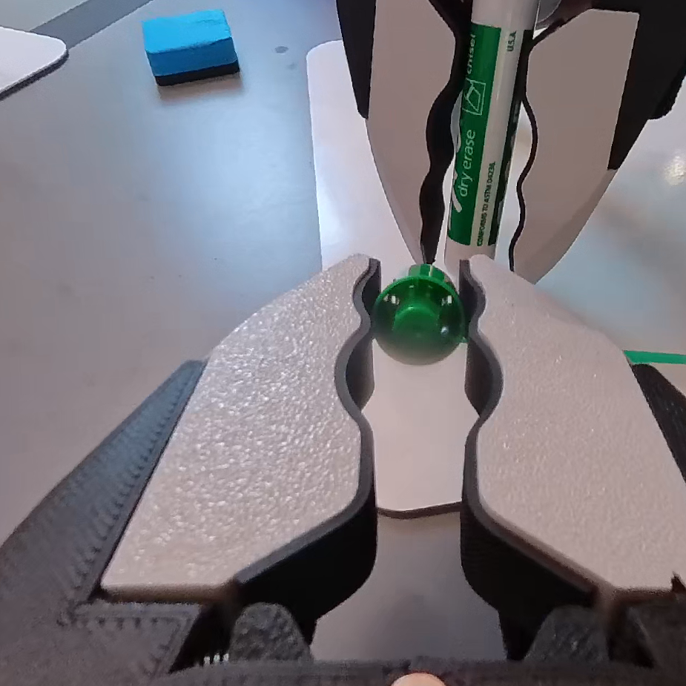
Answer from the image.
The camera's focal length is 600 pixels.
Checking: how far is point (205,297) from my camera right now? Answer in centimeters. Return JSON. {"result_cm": 24.7}
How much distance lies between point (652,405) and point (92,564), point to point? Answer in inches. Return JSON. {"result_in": 2.9}
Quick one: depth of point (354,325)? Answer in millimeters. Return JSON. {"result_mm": 103}
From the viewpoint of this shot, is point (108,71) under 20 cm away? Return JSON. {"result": false}
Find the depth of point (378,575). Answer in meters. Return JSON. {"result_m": 0.169}
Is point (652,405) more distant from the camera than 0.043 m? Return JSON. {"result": true}
